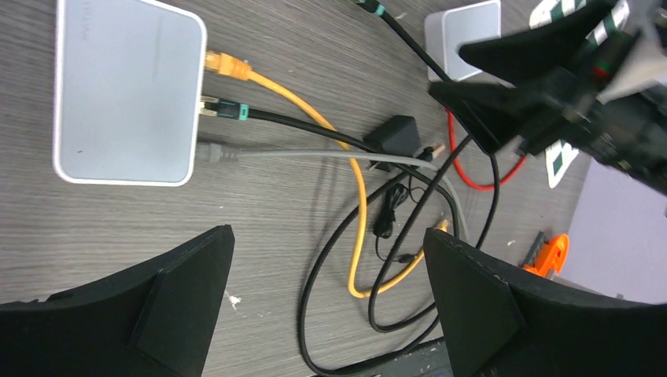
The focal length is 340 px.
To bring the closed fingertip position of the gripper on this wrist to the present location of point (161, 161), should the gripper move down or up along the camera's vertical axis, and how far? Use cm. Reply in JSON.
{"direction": "up", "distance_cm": 3.5}

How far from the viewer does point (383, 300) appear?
1.330 feet

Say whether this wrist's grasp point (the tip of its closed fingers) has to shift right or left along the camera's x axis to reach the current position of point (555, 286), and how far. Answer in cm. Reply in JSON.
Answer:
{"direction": "right", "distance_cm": 5.6}

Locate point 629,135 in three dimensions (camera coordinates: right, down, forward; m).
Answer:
(0.183, -0.033, 0.208)

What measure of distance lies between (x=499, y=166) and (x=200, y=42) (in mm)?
445

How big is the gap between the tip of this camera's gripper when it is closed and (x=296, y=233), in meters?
0.160

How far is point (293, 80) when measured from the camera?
10.54 inches

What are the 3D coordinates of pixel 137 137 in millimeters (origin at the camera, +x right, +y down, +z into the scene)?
(-111, -30, 191)

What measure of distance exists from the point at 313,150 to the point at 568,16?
0.198 m

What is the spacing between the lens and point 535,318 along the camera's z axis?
2.64 inches

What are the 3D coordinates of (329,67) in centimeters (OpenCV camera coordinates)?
(-0.4, -10.2, 28.5)

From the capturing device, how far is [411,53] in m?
0.339

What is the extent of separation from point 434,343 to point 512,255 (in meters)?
0.225

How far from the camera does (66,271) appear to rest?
0.206 meters

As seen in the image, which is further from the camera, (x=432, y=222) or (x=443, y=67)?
(x=432, y=222)

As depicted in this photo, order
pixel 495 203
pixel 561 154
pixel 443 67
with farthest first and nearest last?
pixel 561 154, pixel 495 203, pixel 443 67

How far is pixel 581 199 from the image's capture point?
2.541 feet

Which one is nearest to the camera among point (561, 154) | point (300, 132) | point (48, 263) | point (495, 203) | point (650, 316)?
point (650, 316)

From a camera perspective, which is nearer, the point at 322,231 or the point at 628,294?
the point at 322,231

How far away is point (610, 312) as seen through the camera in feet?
0.160

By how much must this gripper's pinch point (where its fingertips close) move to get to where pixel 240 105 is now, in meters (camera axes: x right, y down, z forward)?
(-0.060, -0.075, 0.081)

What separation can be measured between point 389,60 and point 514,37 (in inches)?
4.23

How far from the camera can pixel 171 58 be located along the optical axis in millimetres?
192

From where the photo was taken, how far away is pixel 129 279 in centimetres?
8.5

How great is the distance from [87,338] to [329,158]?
257mm

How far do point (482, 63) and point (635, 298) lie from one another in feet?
2.405

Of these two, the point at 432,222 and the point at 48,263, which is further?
the point at 432,222
